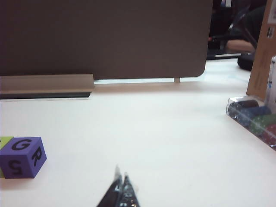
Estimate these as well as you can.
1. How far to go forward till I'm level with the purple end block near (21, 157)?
156 millimeters
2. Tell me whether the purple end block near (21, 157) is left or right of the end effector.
left
